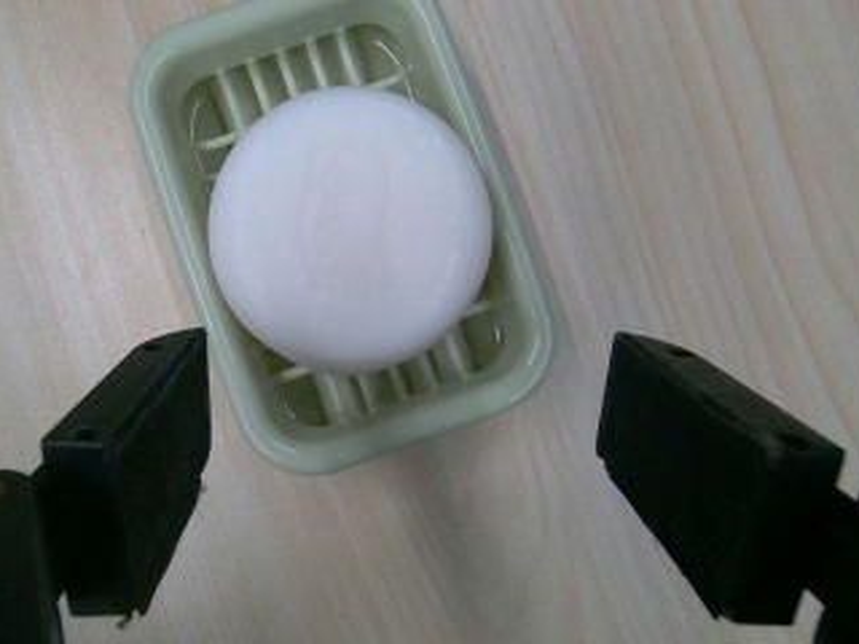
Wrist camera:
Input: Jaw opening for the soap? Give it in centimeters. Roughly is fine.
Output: About 6 cm, judging by the image.
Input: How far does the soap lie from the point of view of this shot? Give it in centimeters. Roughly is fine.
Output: Looks like 13 cm.
